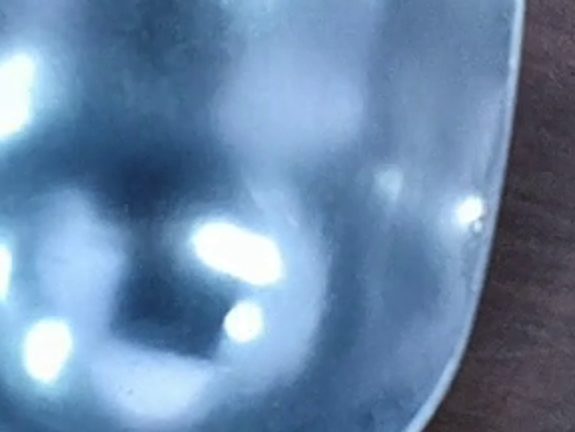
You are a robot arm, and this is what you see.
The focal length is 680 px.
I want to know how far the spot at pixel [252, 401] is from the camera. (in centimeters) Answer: 7.6 cm from the camera.
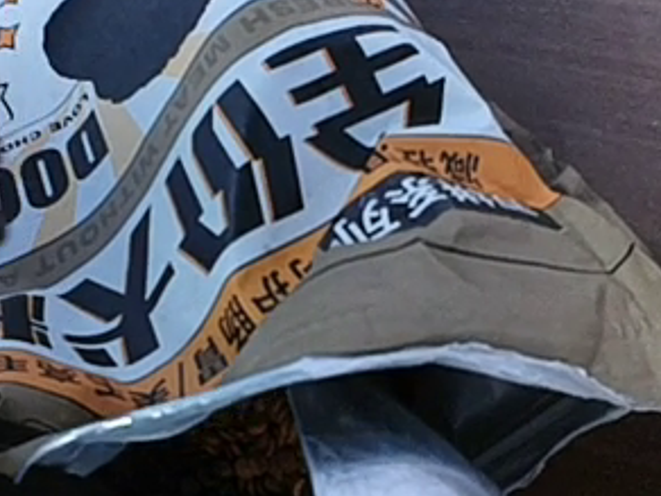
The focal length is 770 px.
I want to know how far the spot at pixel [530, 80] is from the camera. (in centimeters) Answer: 32.4 cm from the camera.
